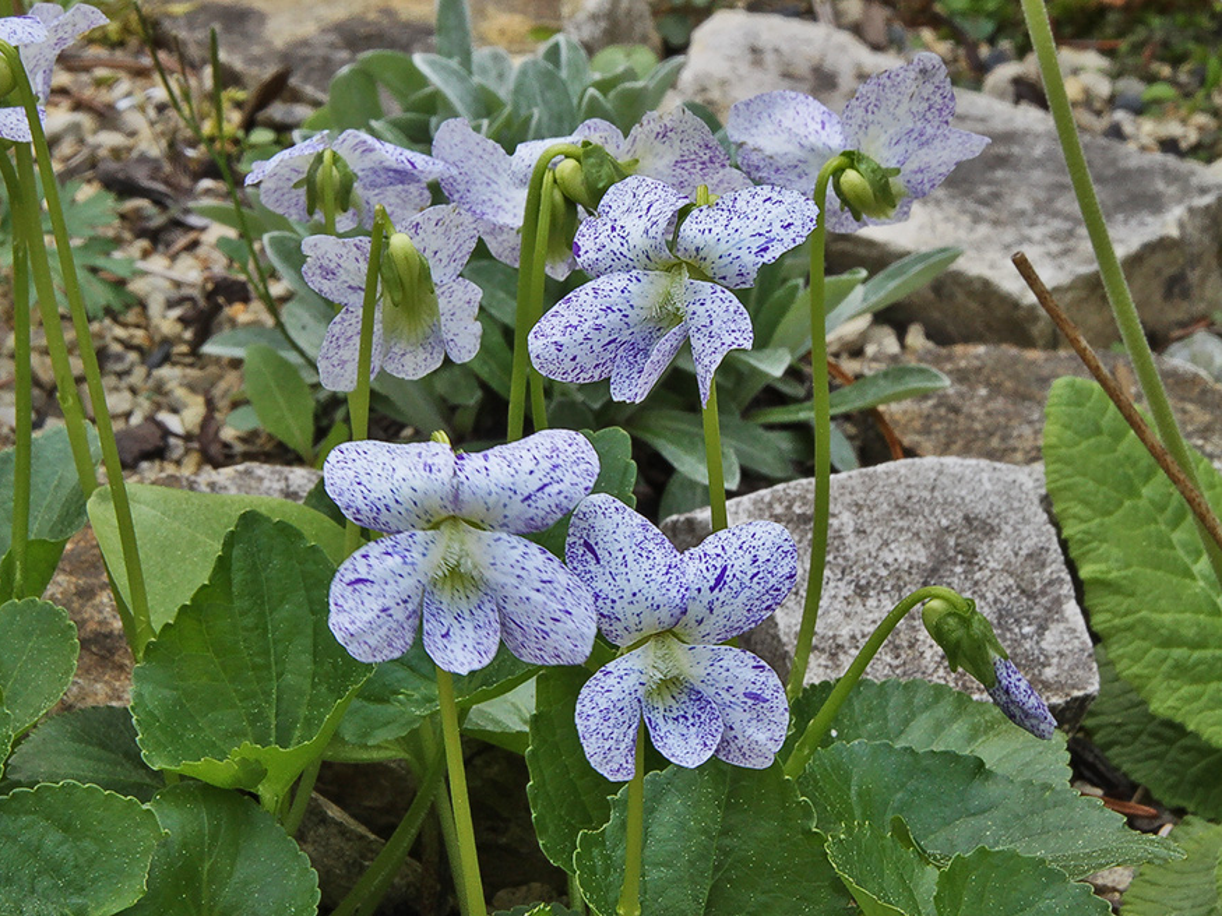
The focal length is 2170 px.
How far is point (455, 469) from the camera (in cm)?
23.5
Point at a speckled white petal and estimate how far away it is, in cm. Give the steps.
Location: (626, 570)
Edge pixels: (587, 497), (659, 630)
Size in the image = √((659 − 587)² + (630 − 497)²) = 151 px
True size ≈ 1.7 cm
Depth = focal length × true size / size in the image = 2170 × 1.7 / 151 = 24.4 cm
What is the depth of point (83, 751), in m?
0.31
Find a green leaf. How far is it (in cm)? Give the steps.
Location: (971, 807)
Edge pixels: (806, 771), (1175, 852)
Size in the image = √((1175 − 806)² + (852 − 771)²) = 378 px
True size ≈ 4.9 cm
Depth = focal length × true size / size in the image = 2170 × 4.9 / 378 = 28.1 cm
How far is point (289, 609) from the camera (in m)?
0.28
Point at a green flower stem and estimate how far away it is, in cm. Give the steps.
Location: (88, 363)
Edge pixels: (17, 49), (143, 652)
Size in the image = √((143 − 17)² + (652 − 49)²) = 616 px
True size ≈ 8.2 cm
Depth = focal length × true size / size in the image = 2170 × 8.2 / 616 = 28.9 cm
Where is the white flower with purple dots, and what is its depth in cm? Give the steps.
Location: (679, 640)
Edge pixels: (645, 520), (698, 763)
Size in the image = √((698 − 645)² + (763 − 520)²) = 249 px
True size ≈ 2.8 cm
Depth = focal length × true size / size in the image = 2170 × 2.8 / 249 = 24.4 cm
